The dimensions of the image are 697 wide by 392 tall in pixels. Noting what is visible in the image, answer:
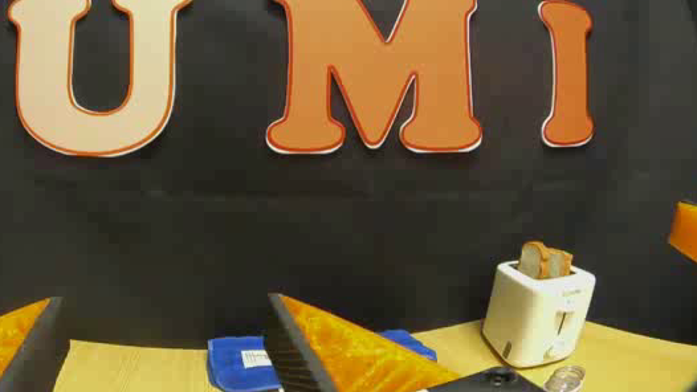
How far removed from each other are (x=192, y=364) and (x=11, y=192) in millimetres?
457

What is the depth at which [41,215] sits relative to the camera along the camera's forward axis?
0.54 metres

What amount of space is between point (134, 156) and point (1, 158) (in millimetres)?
226

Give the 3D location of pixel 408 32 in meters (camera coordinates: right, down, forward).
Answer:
(0.116, -0.284, 0.644)

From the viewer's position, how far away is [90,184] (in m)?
0.56

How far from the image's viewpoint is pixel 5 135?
19.44 inches

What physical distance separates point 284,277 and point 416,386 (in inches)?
23.72

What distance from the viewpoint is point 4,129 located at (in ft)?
1.61

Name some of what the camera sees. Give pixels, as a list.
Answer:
- white toaster (539, 313)

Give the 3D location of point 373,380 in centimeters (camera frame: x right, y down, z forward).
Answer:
(1.2, 5.6, 10.7)

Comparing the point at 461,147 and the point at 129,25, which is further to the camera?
the point at 461,147

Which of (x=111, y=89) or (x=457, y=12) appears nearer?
(x=111, y=89)

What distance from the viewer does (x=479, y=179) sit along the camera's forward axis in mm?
719

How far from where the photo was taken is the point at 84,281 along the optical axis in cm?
58.8

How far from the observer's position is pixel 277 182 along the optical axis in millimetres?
650

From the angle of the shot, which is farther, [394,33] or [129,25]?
[394,33]

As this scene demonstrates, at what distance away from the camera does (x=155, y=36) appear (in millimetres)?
553

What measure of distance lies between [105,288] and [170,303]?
0.11 meters
